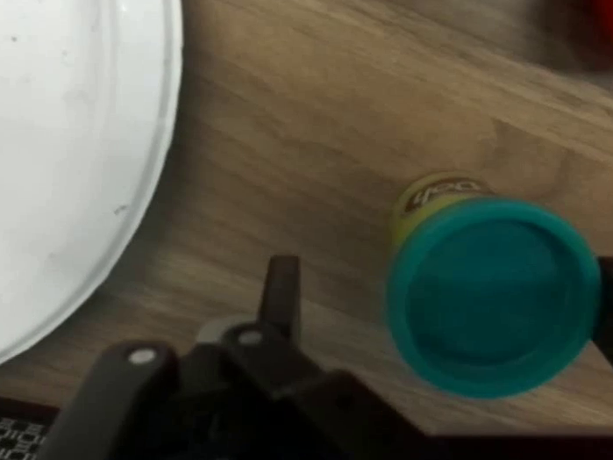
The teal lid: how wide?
51 mm

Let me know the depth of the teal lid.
154 mm

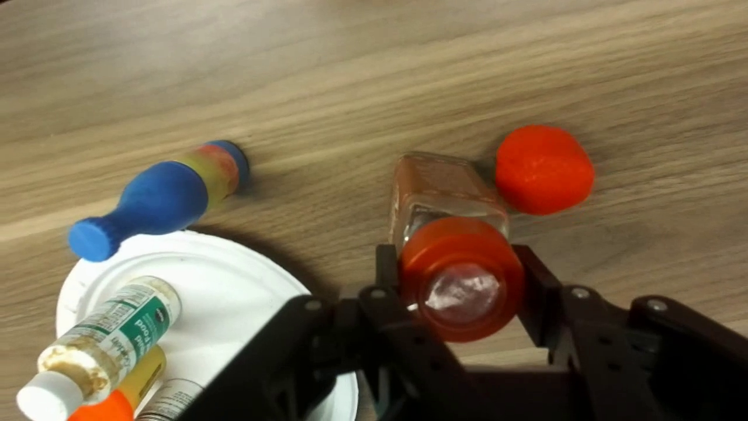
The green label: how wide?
31 mm

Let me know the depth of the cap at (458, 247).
141 mm

